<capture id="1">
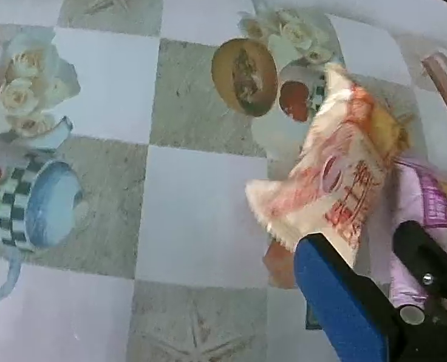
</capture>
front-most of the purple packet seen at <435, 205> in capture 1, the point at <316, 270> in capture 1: the point at <316, 270> in capture 1
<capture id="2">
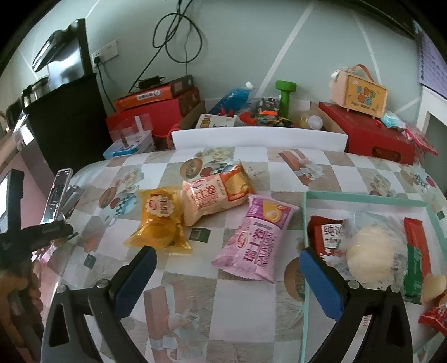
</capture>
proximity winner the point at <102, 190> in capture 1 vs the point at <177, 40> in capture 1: the point at <102, 190> in capture 1
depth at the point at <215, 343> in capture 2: 11.7 centimeters
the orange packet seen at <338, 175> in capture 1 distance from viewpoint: 16.2 centimeters
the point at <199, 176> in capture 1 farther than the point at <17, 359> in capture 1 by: 5.4 centimeters
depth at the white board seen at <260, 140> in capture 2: 34.0 centimeters
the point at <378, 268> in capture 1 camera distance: 18.8 centimeters
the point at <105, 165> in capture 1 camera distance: 16.9 centimeters
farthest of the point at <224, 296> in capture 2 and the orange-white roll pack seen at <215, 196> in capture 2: the orange-white roll pack seen at <215, 196> in capture 2
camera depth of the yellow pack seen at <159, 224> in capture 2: 17.0 centimeters
